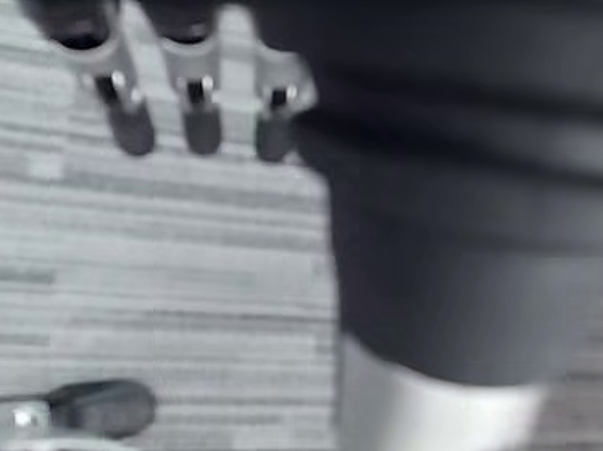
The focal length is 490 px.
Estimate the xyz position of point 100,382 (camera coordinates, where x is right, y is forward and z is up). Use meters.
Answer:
(-0.241, 0.565, -0.187)

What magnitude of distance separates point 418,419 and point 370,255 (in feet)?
0.095

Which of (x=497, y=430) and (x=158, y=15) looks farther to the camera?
(x=158, y=15)

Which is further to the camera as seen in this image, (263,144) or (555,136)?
(263,144)

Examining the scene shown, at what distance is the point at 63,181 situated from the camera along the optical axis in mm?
600

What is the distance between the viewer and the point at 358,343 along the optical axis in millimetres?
72

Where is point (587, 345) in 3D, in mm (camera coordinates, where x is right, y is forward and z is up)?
(438, 780, -185)

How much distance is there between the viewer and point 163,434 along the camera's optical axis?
57.8 cm

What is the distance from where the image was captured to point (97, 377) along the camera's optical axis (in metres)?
0.567

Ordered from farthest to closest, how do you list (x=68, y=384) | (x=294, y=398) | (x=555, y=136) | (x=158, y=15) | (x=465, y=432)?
(x=294, y=398) > (x=68, y=384) > (x=158, y=15) > (x=465, y=432) > (x=555, y=136)

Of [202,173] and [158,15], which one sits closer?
[158,15]

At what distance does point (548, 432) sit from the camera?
73.3cm

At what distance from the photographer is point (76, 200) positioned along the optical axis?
0.600 metres

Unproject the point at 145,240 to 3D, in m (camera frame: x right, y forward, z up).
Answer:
(-0.201, 0.615, -0.018)

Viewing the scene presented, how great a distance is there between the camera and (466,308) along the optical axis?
0.211ft

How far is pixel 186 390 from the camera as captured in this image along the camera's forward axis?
595 millimetres

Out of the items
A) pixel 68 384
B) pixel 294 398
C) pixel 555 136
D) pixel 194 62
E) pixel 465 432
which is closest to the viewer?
pixel 555 136

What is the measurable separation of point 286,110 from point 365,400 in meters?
0.083

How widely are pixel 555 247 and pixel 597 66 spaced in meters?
0.020

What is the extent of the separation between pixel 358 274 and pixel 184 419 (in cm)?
59.0

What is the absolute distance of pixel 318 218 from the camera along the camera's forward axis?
691 mm

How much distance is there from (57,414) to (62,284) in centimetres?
15.3

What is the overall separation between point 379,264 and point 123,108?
120 mm
